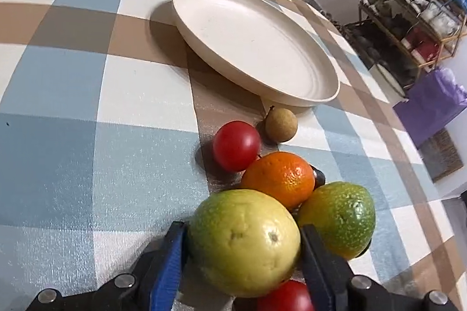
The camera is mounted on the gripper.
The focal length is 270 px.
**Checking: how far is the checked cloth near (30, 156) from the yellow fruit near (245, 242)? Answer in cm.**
11.6

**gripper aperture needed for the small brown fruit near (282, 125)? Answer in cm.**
2.5

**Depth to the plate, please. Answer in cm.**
28.2

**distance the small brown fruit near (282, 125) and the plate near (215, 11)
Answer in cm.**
18.0

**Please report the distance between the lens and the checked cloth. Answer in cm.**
10.8

